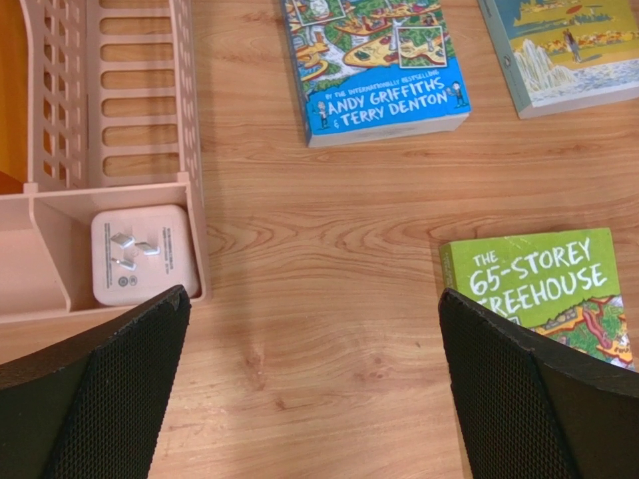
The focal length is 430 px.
how far behind the peach file organizer @ 62,150, depth-wise, is pixel 508,93 (inches)? Number only.
=> 4
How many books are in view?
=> Three books
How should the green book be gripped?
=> Firmly by its closed edges, keeping it shut
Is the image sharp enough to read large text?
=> Yes, the large lettering on the covers is readable.
